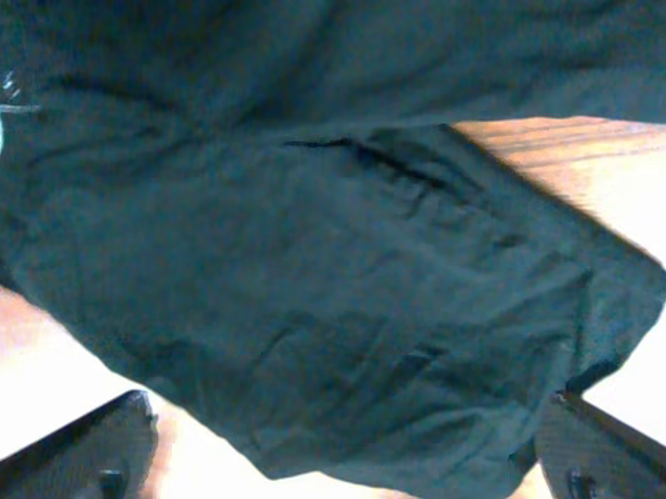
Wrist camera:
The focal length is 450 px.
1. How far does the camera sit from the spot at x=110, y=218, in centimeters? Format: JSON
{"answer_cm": 35.8}
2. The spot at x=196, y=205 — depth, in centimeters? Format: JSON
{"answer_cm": 33.5}
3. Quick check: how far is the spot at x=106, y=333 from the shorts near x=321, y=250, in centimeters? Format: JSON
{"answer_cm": 21.0}
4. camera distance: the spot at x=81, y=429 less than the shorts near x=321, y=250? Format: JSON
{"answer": true}
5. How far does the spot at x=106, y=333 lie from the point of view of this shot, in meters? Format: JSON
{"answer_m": 0.386}
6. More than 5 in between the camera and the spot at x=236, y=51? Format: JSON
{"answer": true}
